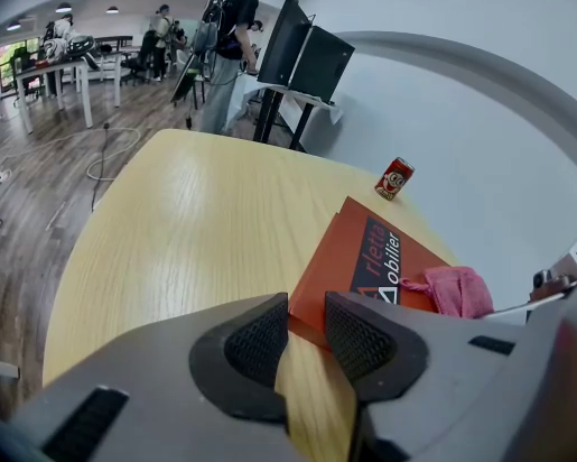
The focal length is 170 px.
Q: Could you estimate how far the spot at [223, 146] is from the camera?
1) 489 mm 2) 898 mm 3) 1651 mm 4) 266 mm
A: 4) 266 mm
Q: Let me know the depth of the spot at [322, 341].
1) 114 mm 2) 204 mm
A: 1) 114 mm
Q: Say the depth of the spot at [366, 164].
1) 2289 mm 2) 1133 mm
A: 2) 1133 mm
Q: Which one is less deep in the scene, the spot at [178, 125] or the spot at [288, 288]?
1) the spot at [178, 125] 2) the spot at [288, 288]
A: 2) the spot at [288, 288]
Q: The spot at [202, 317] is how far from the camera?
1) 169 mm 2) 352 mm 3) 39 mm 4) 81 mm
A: 4) 81 mm
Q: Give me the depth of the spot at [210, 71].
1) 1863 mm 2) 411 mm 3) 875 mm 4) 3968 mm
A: 3) 875 mm
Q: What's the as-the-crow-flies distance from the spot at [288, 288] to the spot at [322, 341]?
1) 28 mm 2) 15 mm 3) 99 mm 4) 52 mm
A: 4) 52 mm
